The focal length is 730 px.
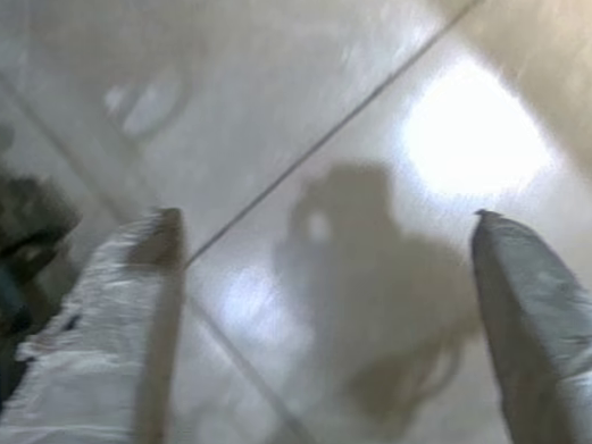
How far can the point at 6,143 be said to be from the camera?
703mm

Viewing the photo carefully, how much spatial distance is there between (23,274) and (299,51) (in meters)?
0.299

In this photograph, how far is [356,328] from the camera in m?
0.663

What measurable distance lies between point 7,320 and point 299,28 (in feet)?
1.132

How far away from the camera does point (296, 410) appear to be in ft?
2.226

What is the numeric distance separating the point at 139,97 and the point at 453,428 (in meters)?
0.417

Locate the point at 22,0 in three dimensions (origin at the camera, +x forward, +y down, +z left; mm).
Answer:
(687, -205, 255)

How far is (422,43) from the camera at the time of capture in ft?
2.072

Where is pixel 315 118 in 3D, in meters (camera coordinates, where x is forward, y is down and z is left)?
(0.652, -0.089, -0.017)

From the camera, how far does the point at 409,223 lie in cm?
64.7

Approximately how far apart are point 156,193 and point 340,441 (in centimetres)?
28.9

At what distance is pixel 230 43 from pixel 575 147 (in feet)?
1.008

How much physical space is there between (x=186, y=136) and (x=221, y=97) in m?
0.048

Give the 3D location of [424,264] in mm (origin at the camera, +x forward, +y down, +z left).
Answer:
(648, 38, -113)

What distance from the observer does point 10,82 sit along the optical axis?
27.39 inches

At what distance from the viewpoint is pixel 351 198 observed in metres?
0.653

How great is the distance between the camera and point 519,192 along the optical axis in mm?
629

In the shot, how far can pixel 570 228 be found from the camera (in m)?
0.625
